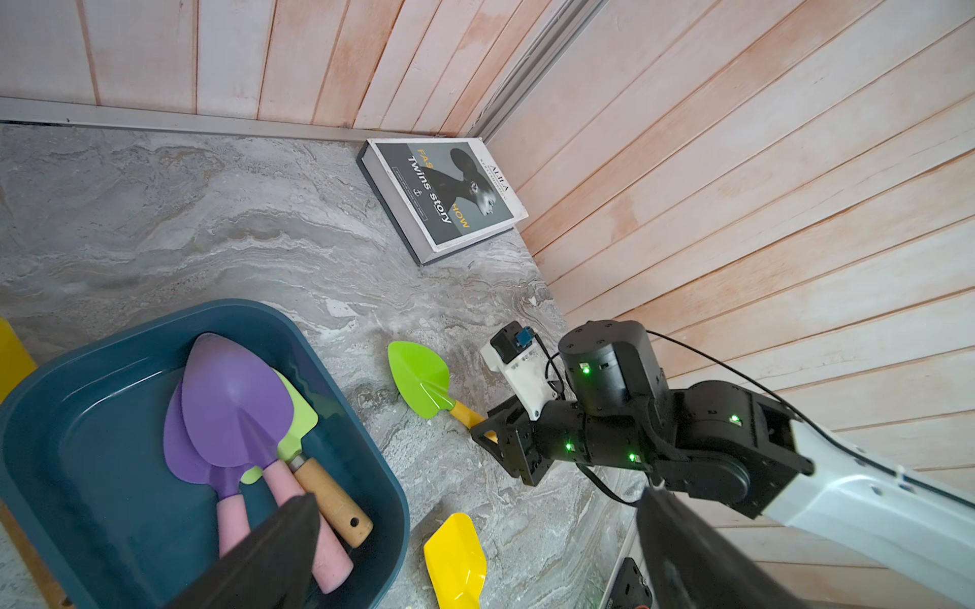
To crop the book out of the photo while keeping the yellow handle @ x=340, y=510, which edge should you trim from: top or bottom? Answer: top
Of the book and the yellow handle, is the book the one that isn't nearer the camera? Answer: yes
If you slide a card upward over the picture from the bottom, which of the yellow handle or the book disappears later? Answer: the book
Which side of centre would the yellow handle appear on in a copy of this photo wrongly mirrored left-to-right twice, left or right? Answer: left
